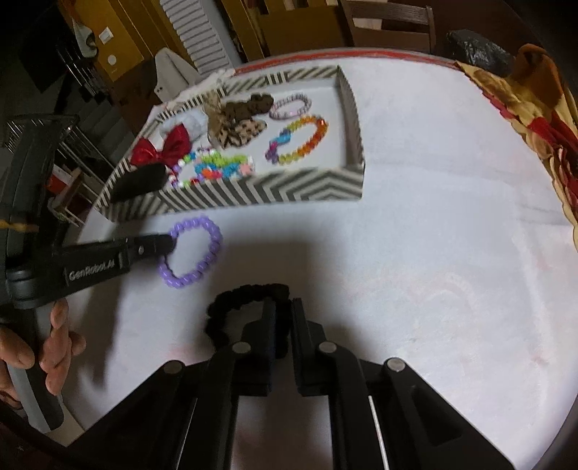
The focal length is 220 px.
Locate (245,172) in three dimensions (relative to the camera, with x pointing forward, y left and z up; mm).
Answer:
(195, 32, 69)

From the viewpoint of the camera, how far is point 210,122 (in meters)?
0.232

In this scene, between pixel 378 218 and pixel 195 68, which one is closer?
pixel 378 218

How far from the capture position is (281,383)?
119 millimetres

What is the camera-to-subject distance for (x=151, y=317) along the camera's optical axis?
0.165 m

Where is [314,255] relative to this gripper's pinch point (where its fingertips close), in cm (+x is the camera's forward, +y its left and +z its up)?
(2.3, -2.3, 3.1)

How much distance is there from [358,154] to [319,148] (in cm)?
6.2

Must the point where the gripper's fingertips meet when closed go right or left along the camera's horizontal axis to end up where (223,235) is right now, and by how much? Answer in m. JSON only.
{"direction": "left", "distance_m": 0.048}

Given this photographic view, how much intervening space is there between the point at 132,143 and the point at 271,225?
8.730ft

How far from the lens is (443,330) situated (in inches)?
4.11

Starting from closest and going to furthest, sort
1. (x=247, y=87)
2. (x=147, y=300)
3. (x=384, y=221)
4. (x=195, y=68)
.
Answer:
(x=384, y=221) → (x=147, y=300) → (x=247, y=87) → (x=195, y=68)

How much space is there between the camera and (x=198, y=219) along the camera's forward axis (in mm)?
195

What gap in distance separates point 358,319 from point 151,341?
0.165 m

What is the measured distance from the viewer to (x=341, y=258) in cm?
14.6

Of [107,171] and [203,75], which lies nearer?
[203,75]

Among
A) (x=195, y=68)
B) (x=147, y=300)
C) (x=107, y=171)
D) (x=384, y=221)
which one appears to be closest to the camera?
(x=384, y=221)

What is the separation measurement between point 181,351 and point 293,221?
5.26 inches

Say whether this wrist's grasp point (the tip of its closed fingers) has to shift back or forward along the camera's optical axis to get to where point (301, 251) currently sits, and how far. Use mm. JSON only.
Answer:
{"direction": "forward", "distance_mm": 27}

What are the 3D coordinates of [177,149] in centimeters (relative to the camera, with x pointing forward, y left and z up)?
(25.0, 13.5, 12.9)

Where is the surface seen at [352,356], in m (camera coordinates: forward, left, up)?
(0.072, -0.027, -0.040)

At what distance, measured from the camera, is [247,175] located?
5.90 inches

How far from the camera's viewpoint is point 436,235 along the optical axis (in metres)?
0.132

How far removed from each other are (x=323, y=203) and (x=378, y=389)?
136 millimetres

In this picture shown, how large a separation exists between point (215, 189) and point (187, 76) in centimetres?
96.7

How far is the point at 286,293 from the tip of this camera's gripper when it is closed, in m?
0.012

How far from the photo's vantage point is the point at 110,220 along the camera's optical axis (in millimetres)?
249

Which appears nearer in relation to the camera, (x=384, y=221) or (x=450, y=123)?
(x=384, y=221)
